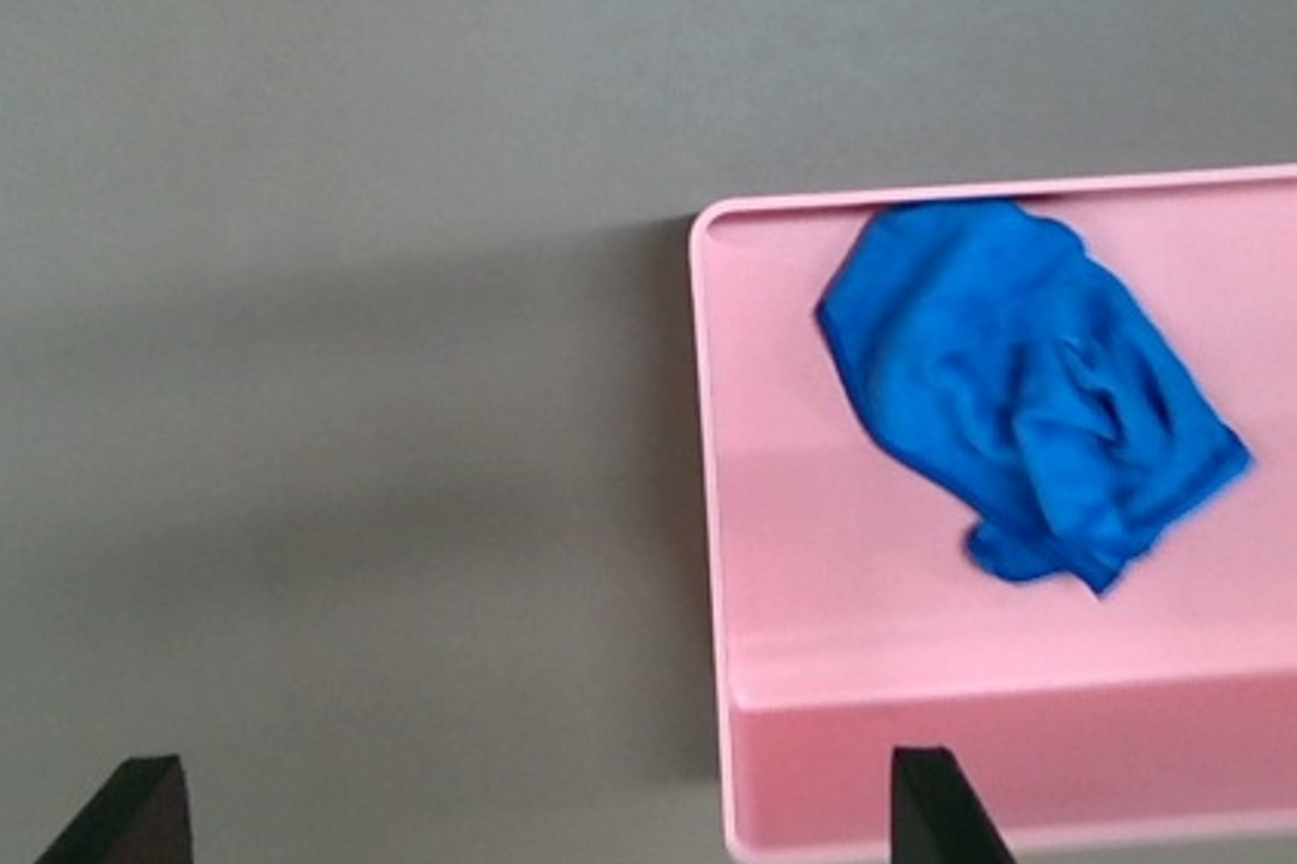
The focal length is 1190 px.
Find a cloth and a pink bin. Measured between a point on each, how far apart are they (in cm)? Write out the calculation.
Cloth: pixel (1024, 392), depth ~ 46.2 cm
Pink bin: pixel (1107, 757), depth ~ 47.3 cm
Offset across the image ~ 15.2 cm
Depth offset = 47.3 - 46.2 = 1.1 cm
Total distance = sqrt(offset across the image**2 + depth offset**2) = sqrt(15.2**2 + 1.1**2) = 15.2 cm
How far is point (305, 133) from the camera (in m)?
0.48
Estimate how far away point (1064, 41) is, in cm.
47.4
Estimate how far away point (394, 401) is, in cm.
49.6
